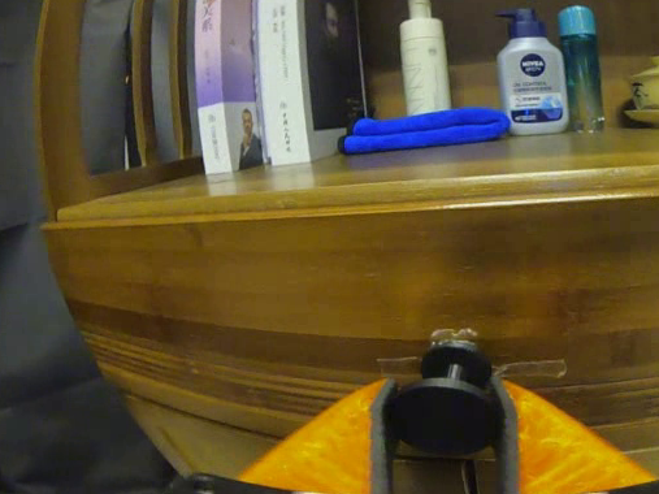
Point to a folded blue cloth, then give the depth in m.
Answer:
[424, 137], 0.312 m

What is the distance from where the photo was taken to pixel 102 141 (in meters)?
0.74

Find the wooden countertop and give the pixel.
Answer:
(651, 155)

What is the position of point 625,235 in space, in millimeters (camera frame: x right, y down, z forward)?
(99, -3, 119)

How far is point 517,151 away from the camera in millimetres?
214

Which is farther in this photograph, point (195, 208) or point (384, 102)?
point (384, 102)

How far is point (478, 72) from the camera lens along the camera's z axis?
16.53 inches

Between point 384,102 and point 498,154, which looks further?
point 384,102

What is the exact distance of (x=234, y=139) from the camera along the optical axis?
13.38 inches

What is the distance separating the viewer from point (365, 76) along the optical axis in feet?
1.53

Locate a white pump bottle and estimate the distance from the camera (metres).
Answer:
[424, 51], 0.343 metres

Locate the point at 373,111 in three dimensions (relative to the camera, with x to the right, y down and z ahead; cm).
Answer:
(4.4, -17.6, 46.1)

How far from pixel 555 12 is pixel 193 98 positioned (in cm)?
40.3

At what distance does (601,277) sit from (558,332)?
2.9 centimetres

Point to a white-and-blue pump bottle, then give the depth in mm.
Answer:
(532,73), 308 mm

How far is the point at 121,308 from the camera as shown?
24.0 centimetres

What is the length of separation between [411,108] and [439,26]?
0.10 metres

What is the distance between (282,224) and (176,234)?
65 millimetres

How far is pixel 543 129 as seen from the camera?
32.3 cm

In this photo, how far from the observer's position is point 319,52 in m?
0.32

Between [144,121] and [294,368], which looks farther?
[144,121]

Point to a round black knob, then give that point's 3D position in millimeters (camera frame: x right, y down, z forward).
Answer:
[445,408], at (31, 56, 116)
